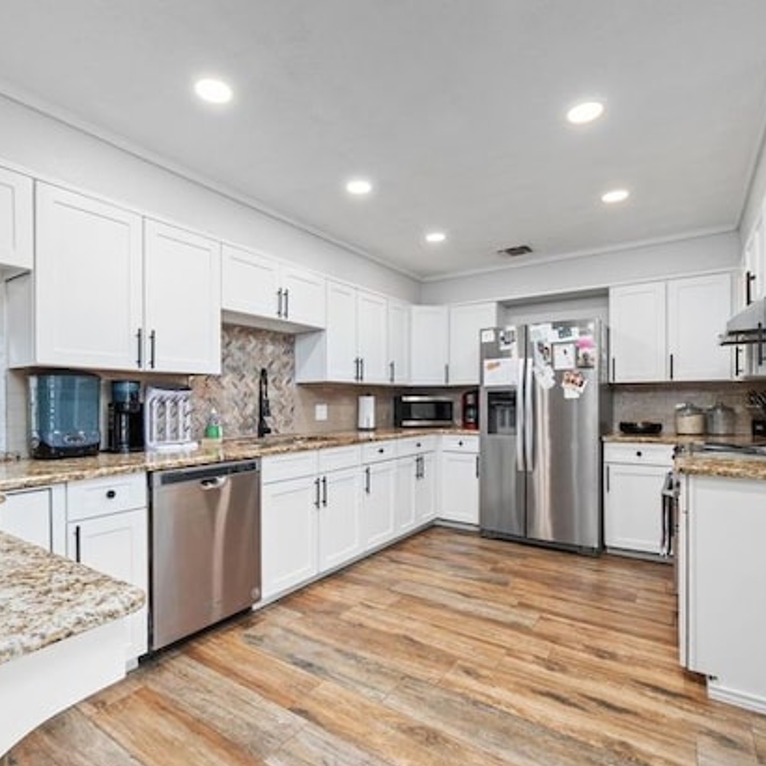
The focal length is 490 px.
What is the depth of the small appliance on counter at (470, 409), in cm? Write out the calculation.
Opposite edges: (470, 389), (470, 430)
Real size: about 39.1 cm
Size in the image = 430 - 389 = 41 px
Distance = focal length * real size / size in the image = 490 * 39.1 / 41 = 467.3 cm
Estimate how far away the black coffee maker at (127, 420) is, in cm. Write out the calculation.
Opposite edges: (125, 380), (125, 453)
Real size: about 37.7 cm
Size in the image = 453 - 380 = 73 px
Distance = focal length * real size / size in the image = 490 * 37.7 / 73 = 253.1 cm
